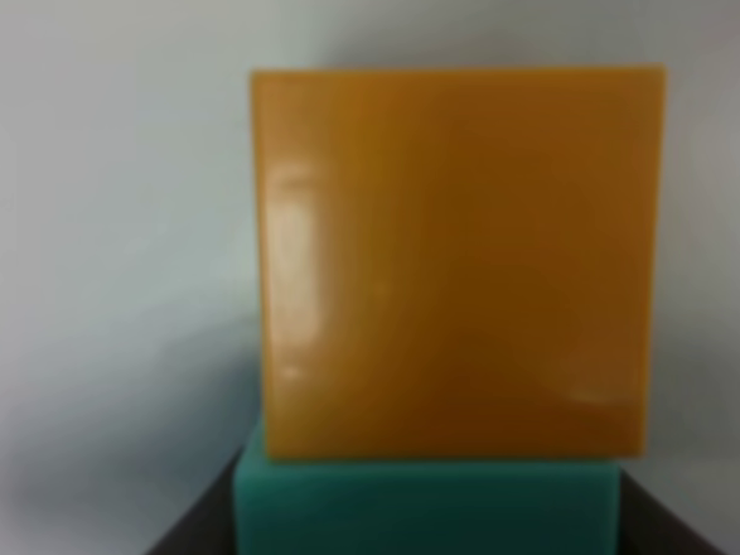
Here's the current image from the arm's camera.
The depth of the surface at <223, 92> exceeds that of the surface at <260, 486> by 2 cm.
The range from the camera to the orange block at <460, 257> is 8 cm.
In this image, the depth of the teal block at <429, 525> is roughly 8 cm.
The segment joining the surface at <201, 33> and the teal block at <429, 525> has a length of 7 cm.
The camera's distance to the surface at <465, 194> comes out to 8 cm.
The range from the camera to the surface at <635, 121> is 8 cm.
